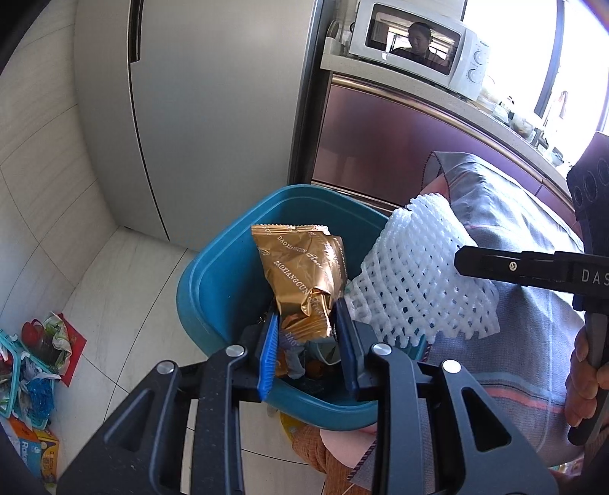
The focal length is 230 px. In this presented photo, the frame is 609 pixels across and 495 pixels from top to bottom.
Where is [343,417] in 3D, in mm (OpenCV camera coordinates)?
(22, 102, 111)

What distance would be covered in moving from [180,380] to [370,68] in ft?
1.967

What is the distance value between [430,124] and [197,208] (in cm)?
73.7

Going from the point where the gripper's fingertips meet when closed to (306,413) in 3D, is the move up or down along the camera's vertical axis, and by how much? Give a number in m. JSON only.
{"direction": "down", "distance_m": 0.062}

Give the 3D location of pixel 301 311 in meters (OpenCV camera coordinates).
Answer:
(-0.003, 0.031, 0.111)

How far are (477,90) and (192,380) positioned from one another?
928mm

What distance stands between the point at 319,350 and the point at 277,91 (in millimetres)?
485

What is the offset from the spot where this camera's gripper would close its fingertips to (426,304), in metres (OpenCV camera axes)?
(0.077, 0.002, 0.003)

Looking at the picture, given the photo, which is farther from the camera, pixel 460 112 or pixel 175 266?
pixel 175 266

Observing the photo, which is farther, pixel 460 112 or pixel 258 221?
pixel 460 112

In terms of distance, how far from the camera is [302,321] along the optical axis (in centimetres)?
10.8

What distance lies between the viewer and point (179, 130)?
1.677 feet

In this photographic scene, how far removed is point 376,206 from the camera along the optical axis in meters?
0.667

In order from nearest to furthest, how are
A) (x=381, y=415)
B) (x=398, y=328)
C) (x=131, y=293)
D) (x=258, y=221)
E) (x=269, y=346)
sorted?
(x=381, y=415) → (x=269, y=346) → (x=398, y=328) → (x=258, y=221) → (x=131, y=293)

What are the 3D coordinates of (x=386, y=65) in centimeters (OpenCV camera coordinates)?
(24.2, -55.2, 52.7)

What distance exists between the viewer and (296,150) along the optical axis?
21.72 inches

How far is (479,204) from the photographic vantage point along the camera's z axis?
21.4 cm

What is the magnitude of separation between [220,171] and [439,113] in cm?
59.4

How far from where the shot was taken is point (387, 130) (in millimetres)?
511

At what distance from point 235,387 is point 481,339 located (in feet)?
0.502

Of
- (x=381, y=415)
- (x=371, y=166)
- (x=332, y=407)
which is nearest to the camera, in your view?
(x=381, y=415)

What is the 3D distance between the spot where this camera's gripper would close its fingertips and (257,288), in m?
0.177

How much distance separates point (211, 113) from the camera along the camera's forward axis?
1.535ft

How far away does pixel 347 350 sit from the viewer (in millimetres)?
83

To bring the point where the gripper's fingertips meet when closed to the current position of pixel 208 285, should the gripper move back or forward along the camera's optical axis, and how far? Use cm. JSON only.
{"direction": "forward", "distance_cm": 5.7}

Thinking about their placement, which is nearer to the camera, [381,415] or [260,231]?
[381,415]

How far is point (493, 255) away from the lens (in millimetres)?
100
